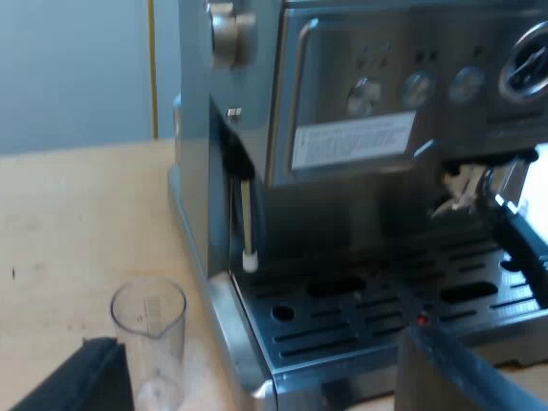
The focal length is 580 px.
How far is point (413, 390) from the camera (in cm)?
11.0
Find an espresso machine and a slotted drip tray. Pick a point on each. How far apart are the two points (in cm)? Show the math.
Espresso machine: at (358, 138), depth ~ 31.5 cm
Slotted drip tray: at (323, 313), depth ~ 47.5 cm
Difference in the image plane ~ 11.4 cm
Depth difference = 47.5 - 31.5 = 16.0 cm
Total distance = sqrt(difference in the image plane**2 + depth difference**2) = sqrt(11.4**2 + 16.0**2) = 19.6 cm
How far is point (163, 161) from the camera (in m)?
0.720
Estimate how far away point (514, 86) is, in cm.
32.3
